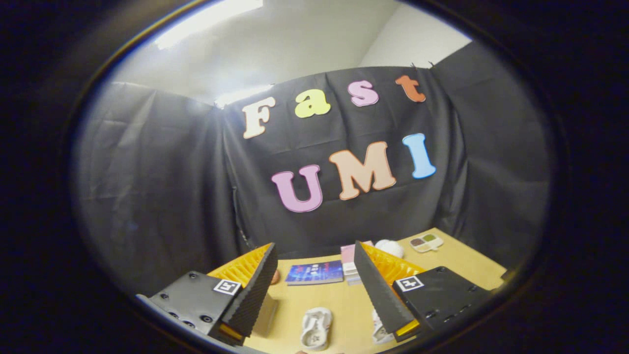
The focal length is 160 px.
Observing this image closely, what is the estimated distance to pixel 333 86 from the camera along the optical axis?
944 mm

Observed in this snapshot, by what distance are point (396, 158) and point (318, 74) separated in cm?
90.7

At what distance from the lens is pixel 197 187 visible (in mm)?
812

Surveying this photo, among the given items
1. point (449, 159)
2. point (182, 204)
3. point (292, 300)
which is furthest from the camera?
point (449, 159)

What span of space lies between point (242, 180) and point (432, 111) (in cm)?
148.9

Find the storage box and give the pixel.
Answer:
(266,314)

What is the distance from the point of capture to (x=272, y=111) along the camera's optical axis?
3.288 feet

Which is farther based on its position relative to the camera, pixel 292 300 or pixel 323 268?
pixel 323 268

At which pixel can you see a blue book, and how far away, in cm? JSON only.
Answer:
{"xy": [314, 273], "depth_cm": 64.6}

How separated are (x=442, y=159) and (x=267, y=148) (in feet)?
3.895

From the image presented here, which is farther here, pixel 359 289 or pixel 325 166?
pixel 325 166

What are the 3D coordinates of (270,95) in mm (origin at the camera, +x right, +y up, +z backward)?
(-358, 757, -1005)

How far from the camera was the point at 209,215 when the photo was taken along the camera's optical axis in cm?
86.2

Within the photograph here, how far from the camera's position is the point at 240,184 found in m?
1.026

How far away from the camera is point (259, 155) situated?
1022mm

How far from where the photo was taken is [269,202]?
3.353 ft

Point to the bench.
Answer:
(344,305)

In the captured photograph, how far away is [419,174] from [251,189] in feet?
3.652

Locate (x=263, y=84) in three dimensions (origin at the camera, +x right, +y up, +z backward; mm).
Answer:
(-464, 973, -1082)

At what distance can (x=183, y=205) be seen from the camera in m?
0.676
